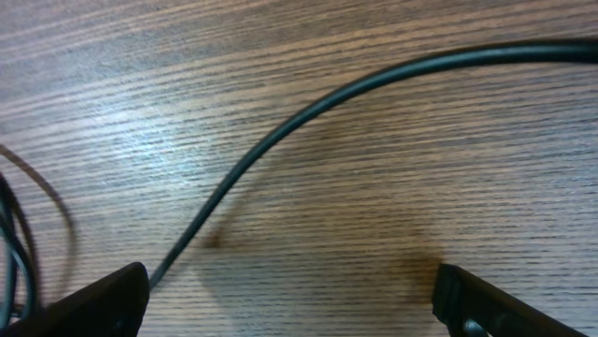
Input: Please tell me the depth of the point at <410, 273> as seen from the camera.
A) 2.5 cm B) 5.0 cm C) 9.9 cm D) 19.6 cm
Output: C
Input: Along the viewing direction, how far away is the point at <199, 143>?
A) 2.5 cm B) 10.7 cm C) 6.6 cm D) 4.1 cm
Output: B
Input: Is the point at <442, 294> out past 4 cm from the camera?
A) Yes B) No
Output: A
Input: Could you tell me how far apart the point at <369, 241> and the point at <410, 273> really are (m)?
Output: 0.017 m
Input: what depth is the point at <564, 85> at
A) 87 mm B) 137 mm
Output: A
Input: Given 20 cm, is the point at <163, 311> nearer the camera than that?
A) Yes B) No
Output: A
